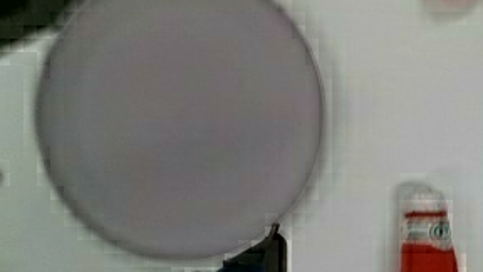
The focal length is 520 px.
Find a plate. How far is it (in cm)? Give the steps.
Position in the image: (176, 116)
Edge pixels: (36, 111), (324, 111)
Size in pixels = 324 - 36 = 288 px
True size ≈ 21.5 cm
Depth = focal length × true size / size in pixels = 520 × 21.5 / 288 = 38.8 cm
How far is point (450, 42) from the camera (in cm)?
40.1
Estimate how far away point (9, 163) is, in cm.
39.4
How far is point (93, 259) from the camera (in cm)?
40.5
